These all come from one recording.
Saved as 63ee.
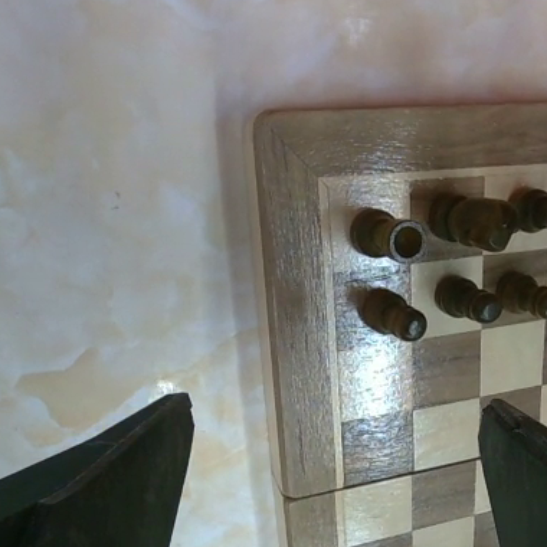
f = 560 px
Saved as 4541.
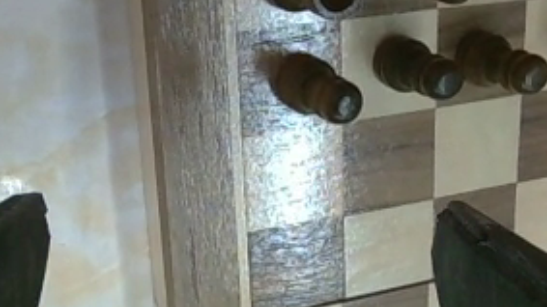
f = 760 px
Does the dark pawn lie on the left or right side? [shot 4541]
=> right
